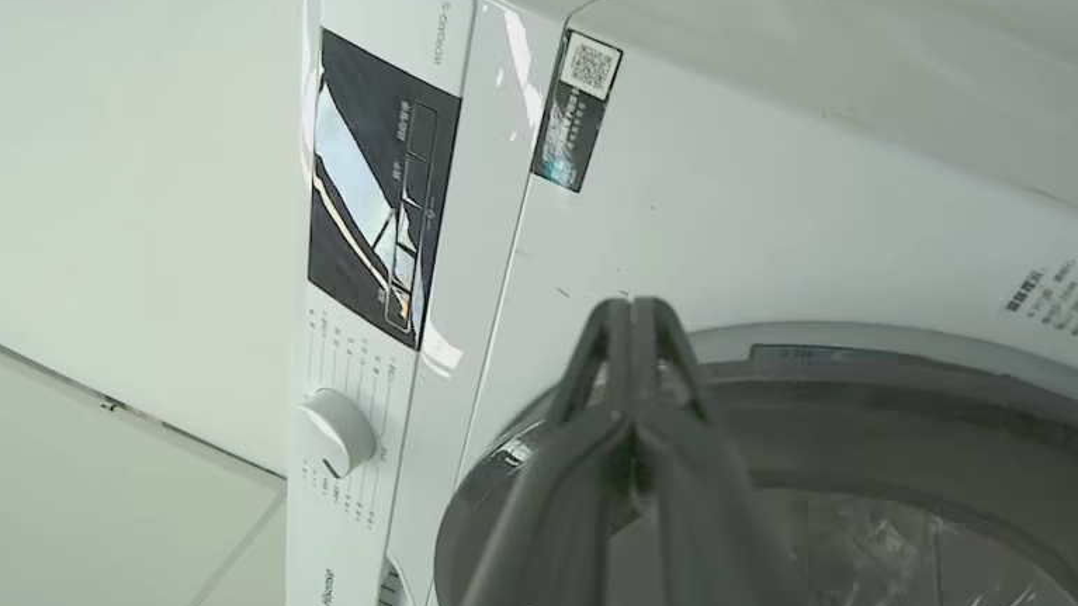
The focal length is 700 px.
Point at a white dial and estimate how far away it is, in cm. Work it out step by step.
Position in the image: (338, 432)
Edges: (307, 400), (357, 466)
Apparent span = √((357 - 307)² + (466 - 400)²) = 83 px
Physical span ≈ 5.3 cm
Distance = focal length · physical span / apparent span = 700 · 5.3 / 83 = 44.7 cm
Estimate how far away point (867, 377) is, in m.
0.279
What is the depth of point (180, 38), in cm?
113.8
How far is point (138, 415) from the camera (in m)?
1.714
